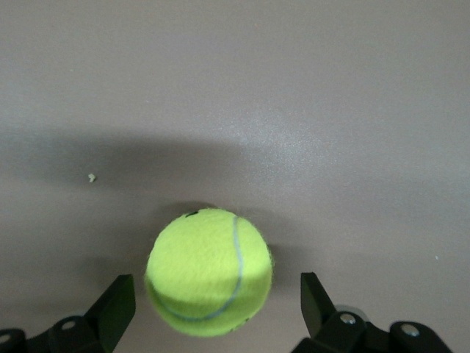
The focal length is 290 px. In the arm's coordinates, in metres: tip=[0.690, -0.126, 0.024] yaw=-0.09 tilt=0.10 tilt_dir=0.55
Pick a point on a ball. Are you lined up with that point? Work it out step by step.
Ball: at (209, 271)
Spot straight below the gripper: (217, 281)
Gap right in the image: about -0.004 m
Gap up in the image: about 0.019 m
Image right, in the arm's axes = (cos(yaw), sin(yaw)) = (cos(-0.09), sin(-0.09)) = (0.996, -0.090)
Image up, in the arm's axes = (-sin(yaw), cos(yaw)) = (0.090, 0.996)
Move = gap right * image right + gap up * image up = -0.004 * (0.996, -0.090) + 0.019 * (0.090, 0.996) = (-0.002, 0.019) m
New position = tip + move = (0.690, -0.126) + (-0.002, 0.019) = (0.688, -0.107) m
Distance to move = sqrt((-0.002)^2 + 0.019^2) = 0.019 m
Lined up (within 0.02 m)? 0.019 < 0.02, so yes
